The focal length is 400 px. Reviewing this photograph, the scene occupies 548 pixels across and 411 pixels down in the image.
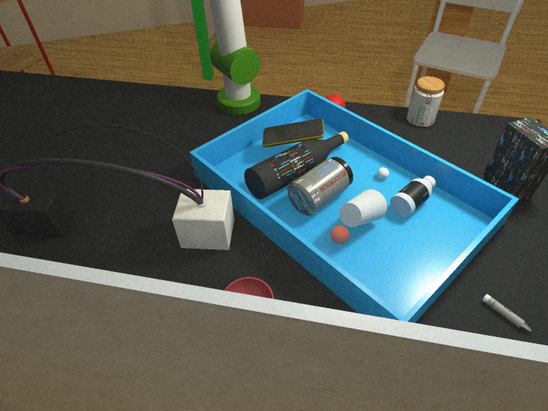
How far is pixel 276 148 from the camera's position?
1.057 metres

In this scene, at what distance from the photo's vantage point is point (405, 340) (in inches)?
17.69

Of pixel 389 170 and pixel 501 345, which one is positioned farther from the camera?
pixel 389 170

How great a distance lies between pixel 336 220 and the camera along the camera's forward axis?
878 mm

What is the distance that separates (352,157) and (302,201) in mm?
247

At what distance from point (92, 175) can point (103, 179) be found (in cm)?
4.0

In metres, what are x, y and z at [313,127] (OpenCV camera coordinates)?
(0.097, -0.193, 0.977)

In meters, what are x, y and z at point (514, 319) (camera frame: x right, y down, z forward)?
(0.423, 0.201, 0.700)

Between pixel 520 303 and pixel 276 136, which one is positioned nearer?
pixel 520 303

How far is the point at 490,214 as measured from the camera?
872 millimetres

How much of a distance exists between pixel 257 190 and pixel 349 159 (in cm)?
27.6

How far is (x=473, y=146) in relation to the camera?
1.050 meters

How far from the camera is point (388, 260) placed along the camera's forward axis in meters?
0.803

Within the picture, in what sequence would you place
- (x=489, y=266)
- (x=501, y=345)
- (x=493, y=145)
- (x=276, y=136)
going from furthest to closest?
(x=493, y=145), (x=276, y=136), (x=489, y=266), (x=501, y=345)

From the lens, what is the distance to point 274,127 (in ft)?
3.331

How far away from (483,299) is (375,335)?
38.7 cm

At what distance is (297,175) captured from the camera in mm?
916

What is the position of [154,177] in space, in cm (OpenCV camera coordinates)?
(-21.2, -4.9, 70.6)

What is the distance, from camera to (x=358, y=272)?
78.4 centimetres

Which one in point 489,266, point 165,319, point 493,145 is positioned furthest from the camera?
point 493,145

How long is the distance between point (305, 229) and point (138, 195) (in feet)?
1.345

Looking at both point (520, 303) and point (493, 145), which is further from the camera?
point (493, 145)

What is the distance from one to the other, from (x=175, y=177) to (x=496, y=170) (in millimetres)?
758
